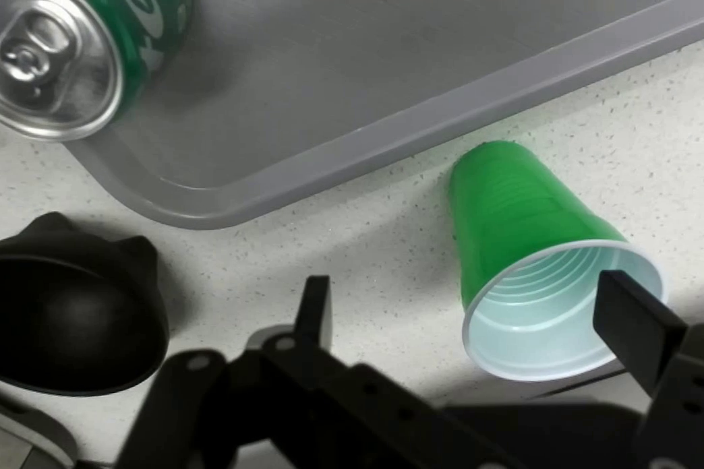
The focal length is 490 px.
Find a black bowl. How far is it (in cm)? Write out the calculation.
Position in the image: (49, 317)
Edge pixels: (52, 213), (52, 394)
Size in the image = 394 - 213 = 181 px
True size ≈ 11.7 cm
Distance from the camera = focal length · true size / size in the image = 490 · 11.7 / 181 = 31.7 cm
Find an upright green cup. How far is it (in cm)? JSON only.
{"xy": [508, 201], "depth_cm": 24.0}
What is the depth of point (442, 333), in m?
0.405
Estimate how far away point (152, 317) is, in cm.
28.7
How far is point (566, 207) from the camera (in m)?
0.227
